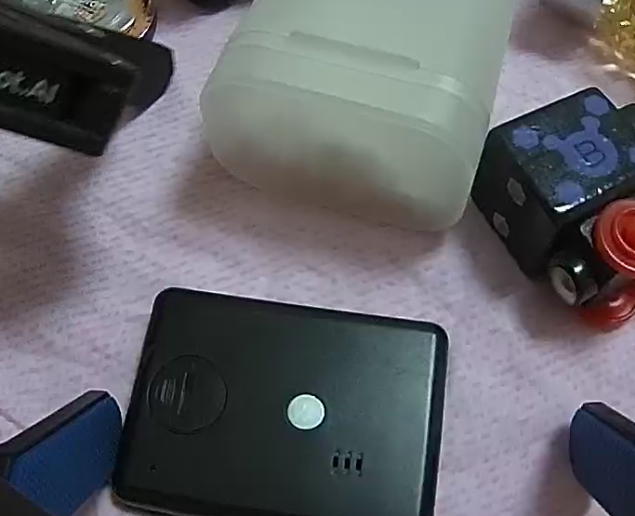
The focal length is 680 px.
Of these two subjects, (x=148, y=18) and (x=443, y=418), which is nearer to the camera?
(x=443, y=418)

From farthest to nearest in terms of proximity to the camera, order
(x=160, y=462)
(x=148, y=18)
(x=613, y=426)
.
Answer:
(x=148, y=18) > (x=160, y=462) > (x=613, y=426)

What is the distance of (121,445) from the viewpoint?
0.464ft

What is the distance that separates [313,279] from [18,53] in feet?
0.28

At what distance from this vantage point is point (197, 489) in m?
0.14

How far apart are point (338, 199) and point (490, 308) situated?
0.147 feet

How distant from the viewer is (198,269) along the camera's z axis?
16.7cm

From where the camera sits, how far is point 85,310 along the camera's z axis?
163 millimetres

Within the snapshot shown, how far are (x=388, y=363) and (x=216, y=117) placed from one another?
67 millimetres

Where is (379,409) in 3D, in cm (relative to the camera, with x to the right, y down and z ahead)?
(1.3, 3.2, 14.4)

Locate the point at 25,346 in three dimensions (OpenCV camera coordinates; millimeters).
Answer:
(-72, 22, 159)

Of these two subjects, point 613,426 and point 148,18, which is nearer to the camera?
point 613,426

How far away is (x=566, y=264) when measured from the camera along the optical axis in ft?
0.48

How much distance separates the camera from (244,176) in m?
0.17

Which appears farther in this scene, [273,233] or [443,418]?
[273,233]

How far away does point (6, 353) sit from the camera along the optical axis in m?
0.16

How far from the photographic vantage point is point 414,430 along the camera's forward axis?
142mm

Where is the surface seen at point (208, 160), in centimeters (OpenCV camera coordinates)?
(-2.9, -2.6, 18.1)

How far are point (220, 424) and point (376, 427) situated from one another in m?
0.03

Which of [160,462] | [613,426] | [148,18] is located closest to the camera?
[613,426]

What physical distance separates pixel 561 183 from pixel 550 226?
10 millimetres

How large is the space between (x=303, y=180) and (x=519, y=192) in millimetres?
51

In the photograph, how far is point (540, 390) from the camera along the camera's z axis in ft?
0.50
